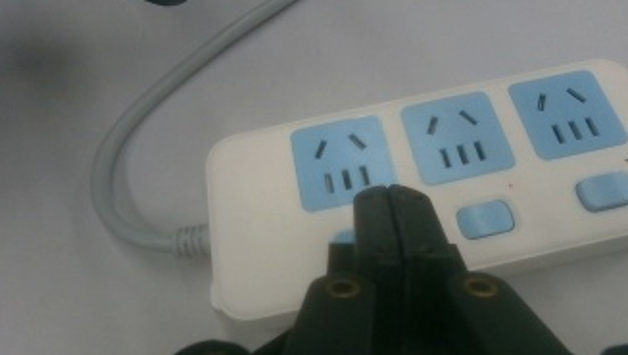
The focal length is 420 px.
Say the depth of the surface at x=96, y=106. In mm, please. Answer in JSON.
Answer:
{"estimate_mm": 215}
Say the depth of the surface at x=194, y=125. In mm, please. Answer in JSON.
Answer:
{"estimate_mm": 204}
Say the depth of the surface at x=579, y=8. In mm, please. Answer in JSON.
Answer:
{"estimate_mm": 206}
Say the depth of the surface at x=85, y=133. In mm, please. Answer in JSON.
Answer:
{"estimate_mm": 209}
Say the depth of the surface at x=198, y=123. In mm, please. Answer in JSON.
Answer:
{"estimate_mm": 204}
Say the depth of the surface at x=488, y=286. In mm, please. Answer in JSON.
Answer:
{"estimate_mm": 68}
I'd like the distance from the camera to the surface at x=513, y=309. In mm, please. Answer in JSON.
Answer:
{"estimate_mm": 62}
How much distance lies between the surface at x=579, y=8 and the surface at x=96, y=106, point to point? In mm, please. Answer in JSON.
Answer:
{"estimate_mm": 248}
